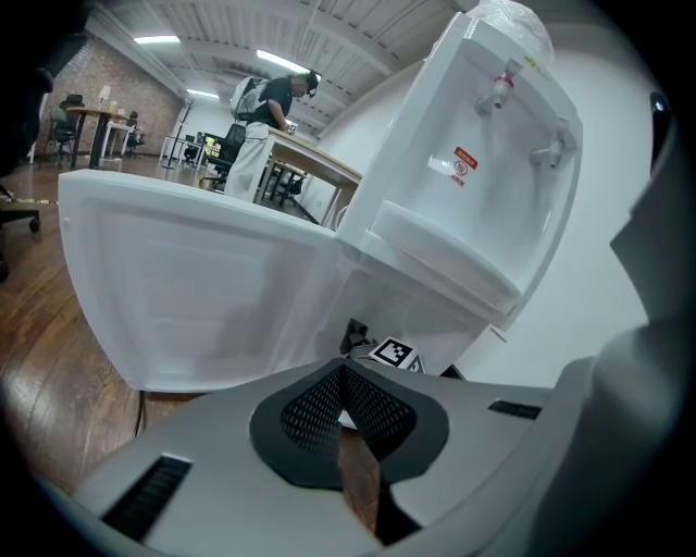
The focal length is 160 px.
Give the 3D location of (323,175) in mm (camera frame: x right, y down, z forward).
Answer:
(-214, -964, 1416)

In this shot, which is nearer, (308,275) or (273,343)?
(308,275)

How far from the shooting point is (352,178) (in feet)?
3.693

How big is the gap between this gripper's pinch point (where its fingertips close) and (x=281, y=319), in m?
0.129

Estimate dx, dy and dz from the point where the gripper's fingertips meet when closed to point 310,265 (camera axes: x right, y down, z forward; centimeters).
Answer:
(-4.5, -6.5, 6.0)

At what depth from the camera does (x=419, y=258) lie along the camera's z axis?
0.458 feet

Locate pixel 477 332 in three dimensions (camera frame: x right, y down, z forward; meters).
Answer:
(0.218, 0.092, 0.222)

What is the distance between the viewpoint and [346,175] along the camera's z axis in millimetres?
1100

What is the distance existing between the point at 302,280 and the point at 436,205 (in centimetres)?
16.7

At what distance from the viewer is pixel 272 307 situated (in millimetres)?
184

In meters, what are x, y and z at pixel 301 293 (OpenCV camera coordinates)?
(-0.052, 0.019, 0.188)

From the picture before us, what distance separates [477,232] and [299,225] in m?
0.197

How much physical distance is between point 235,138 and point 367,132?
67.54 inches

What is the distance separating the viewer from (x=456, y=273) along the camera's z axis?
0.440 ft

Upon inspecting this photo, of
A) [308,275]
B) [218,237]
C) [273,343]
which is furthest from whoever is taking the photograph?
[273,343]

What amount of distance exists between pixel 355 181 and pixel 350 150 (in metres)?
1.563

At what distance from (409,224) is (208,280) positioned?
0.614ft

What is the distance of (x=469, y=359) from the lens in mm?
540

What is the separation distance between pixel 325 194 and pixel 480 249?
9.508 ft

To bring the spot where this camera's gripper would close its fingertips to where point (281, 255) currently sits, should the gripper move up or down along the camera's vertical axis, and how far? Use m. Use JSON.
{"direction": "up", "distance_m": 0.074}

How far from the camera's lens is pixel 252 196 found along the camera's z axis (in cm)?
102.8

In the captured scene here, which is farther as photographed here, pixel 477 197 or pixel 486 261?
pixel 477 197

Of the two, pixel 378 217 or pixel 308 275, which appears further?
pixel 308 275

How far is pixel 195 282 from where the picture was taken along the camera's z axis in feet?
0.399

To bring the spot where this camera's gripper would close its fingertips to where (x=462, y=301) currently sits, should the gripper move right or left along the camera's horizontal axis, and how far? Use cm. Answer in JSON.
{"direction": "right", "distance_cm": 11.7}

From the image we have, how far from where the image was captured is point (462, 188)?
14.7 centimetres

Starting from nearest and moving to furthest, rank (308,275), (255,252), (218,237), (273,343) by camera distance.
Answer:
1. (218,237)
2. (255,252)
3. (308,275)
4. (273,343)
